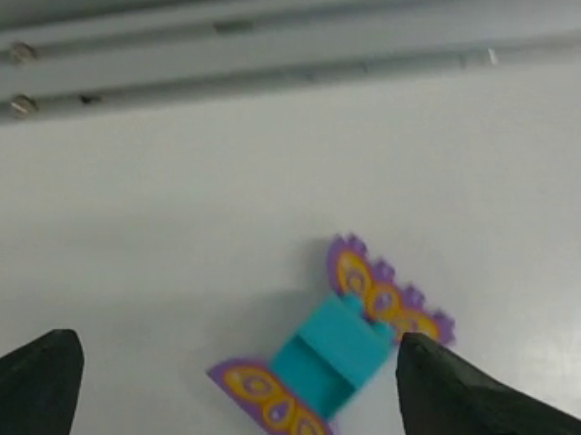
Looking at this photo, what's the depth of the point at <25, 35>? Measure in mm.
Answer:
It's about 366 mm away.
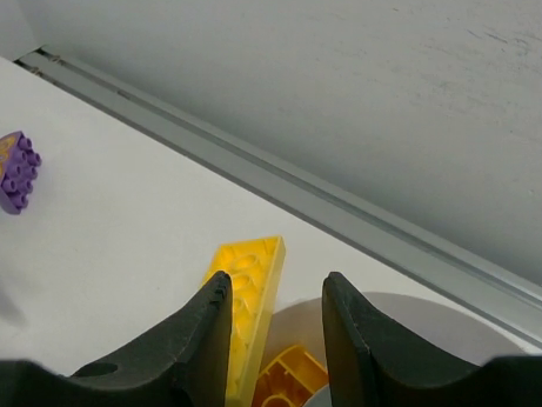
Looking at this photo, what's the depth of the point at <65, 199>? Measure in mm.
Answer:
It's about 365 mm away.
